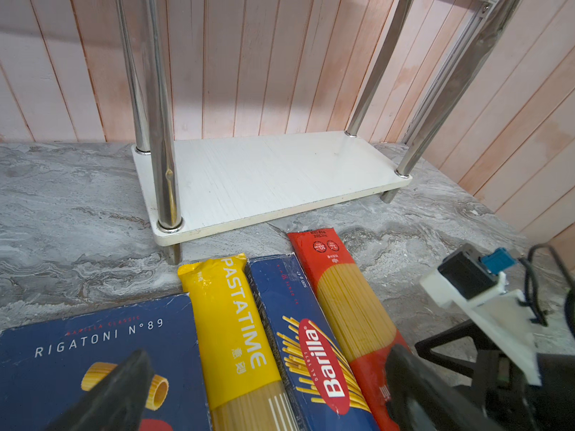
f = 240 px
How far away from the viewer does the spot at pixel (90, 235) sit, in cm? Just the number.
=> 30.8
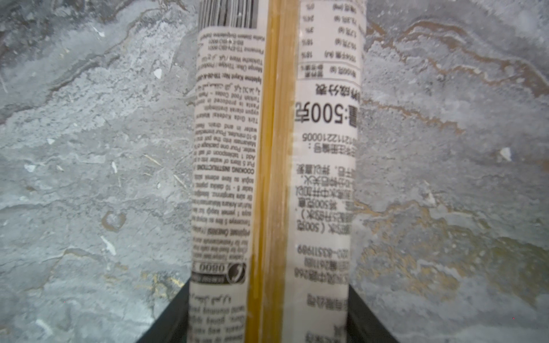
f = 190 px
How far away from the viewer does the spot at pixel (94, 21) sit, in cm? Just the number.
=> 12.3
